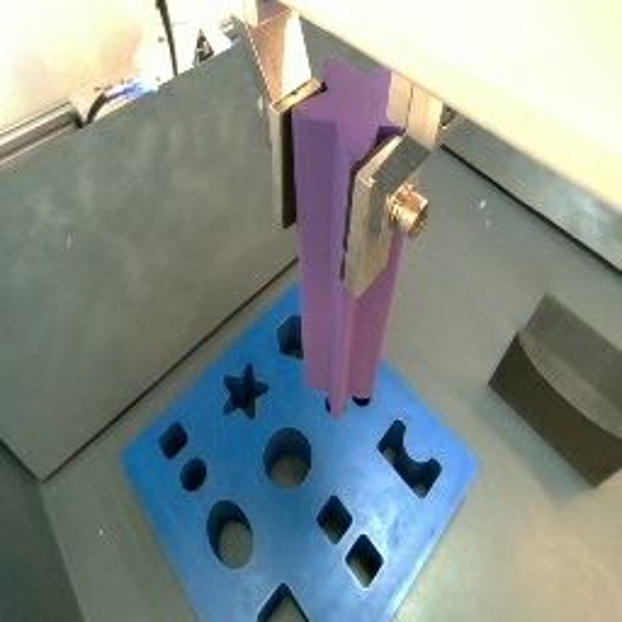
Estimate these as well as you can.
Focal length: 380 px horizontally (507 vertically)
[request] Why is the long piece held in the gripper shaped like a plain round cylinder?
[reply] It isn't a round cylinder; the held piece has a star-shaped cross-section.
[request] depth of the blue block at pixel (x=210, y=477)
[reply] 329 mm
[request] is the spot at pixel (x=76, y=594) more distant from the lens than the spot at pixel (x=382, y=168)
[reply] yes
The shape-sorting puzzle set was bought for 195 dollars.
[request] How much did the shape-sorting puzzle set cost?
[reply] 195 dollars
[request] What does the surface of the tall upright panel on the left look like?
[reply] Dark grey with faint, cloudy smudges
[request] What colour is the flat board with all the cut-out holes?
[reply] Blue
